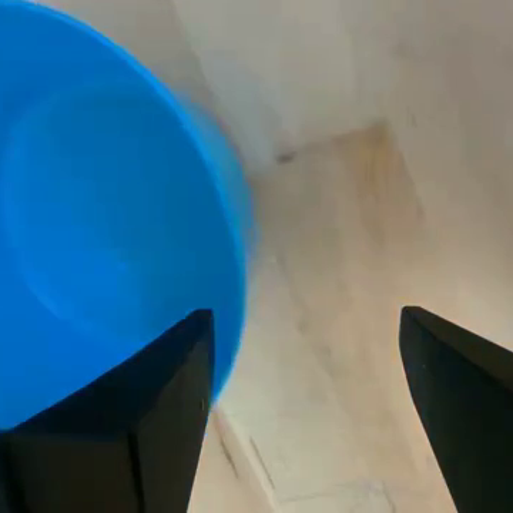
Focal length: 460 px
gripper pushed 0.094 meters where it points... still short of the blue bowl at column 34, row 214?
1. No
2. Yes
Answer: 1. No
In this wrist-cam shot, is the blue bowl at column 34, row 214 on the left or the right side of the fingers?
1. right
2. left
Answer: 2. left
